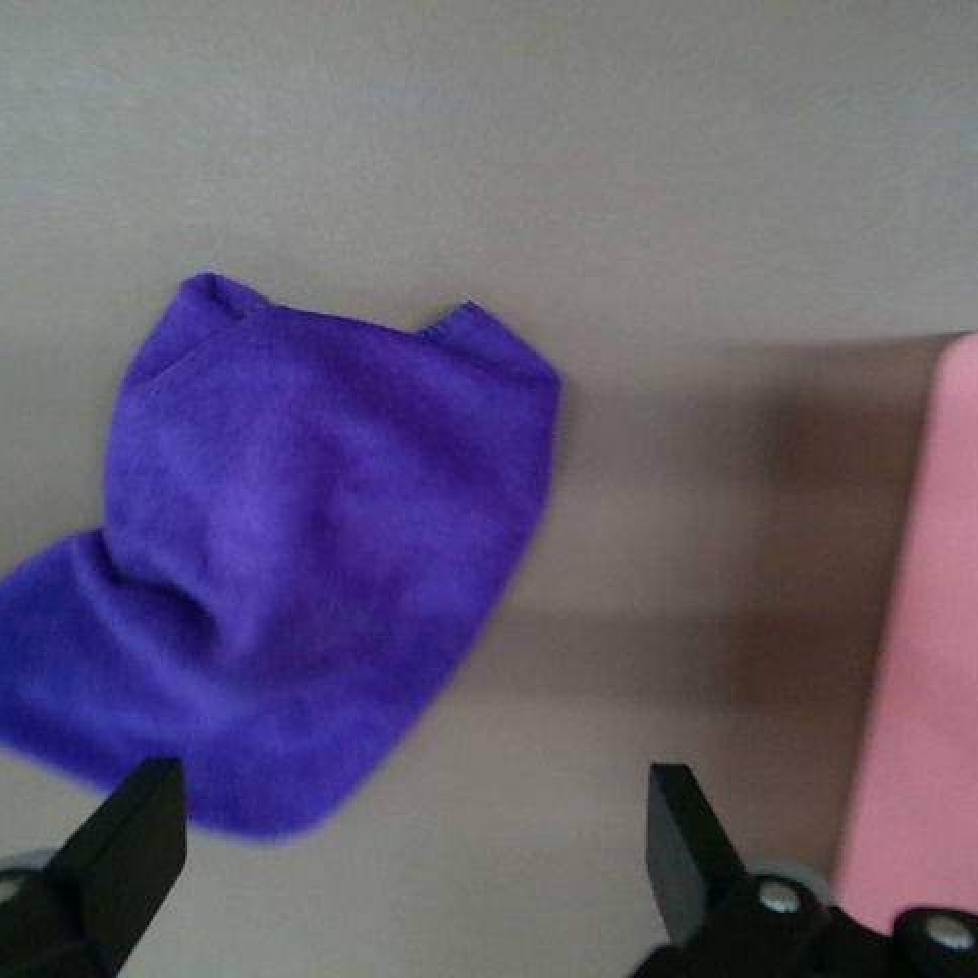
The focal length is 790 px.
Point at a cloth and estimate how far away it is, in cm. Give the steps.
Position in the image: (290, 589)
Endpoints: (106, 444), (454, 668)
Size in pixels = √((454 - 106)² + (668 - 444)²) = 414 px
Physical size ≈ 14.2 cm
Depth = focal length × physical size / size in pixels = 790 × 14.2 / 414 = 27.1 cm
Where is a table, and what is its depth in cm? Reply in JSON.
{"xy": [410, 846], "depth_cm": 31.5}
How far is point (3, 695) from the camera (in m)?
0.288
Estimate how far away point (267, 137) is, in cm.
24.4
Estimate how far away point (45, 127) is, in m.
0.242
